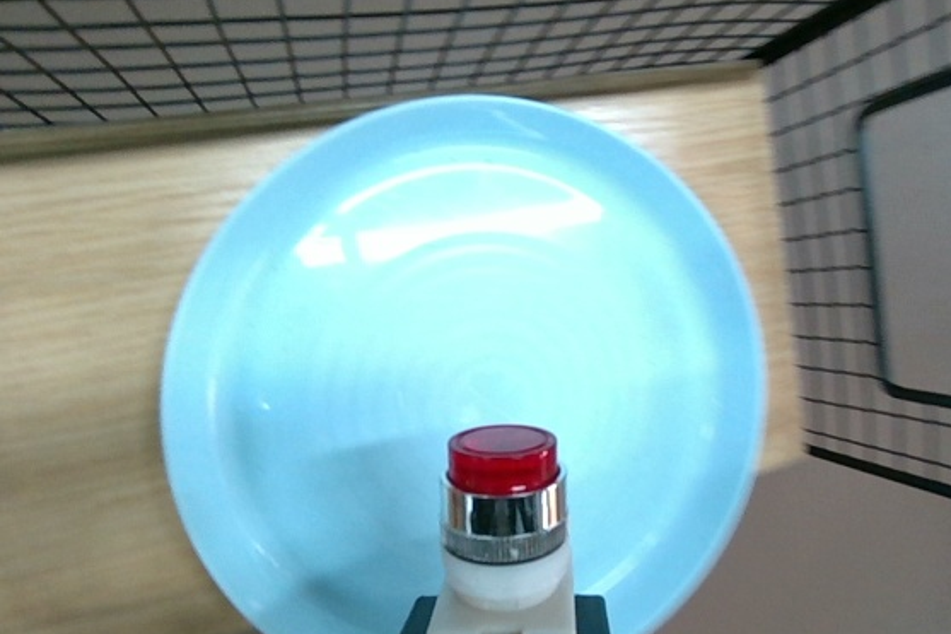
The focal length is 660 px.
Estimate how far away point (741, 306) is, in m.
0.246
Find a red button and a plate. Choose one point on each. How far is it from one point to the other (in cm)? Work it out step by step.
Red button: at (499, 462), depth ~ 14.6 cm
Plate: at (465, 262), depth ~ 21.9 cm
Gap across the image ~ 6.0 cm
Depth gap = 21.9 - 14.6 = 7.3 cm
Straight-line distance = sqrt(gap across the image**2 + depth gap**2) = sqrt(6.0**2 + 7.3**2) = 9.4 cm
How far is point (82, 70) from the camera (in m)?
0.159
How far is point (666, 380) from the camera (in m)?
0.251
